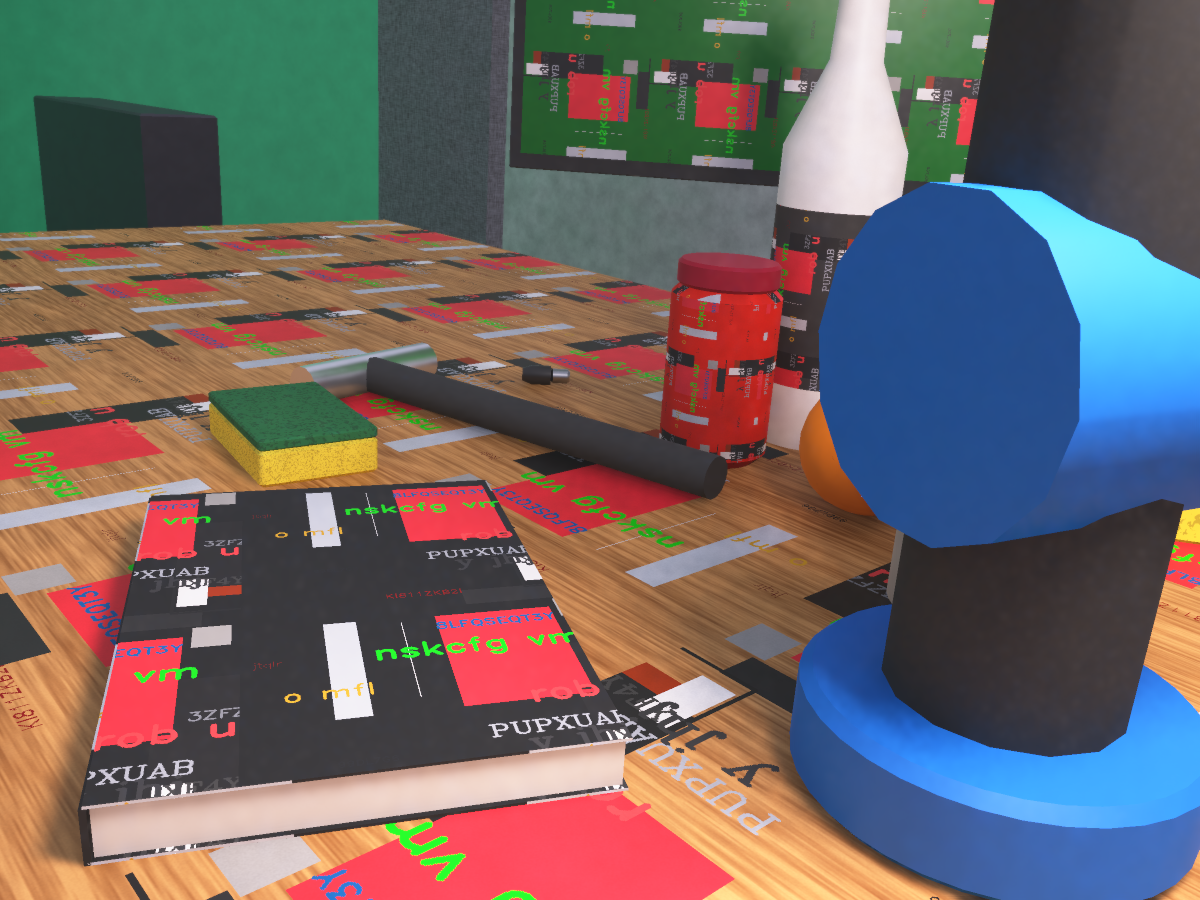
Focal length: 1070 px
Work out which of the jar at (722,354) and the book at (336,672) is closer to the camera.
the book
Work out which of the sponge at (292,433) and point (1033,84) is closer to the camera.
point (1033,84)
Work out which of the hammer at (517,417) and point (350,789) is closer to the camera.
point (350,789)
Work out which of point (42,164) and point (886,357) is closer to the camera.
point (886,357)
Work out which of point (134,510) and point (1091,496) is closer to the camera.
point (1091,496)
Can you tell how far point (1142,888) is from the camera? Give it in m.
0.303 m
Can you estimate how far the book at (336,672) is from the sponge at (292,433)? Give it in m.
0.240 m
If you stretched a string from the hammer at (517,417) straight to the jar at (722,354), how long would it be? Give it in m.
0.132 m
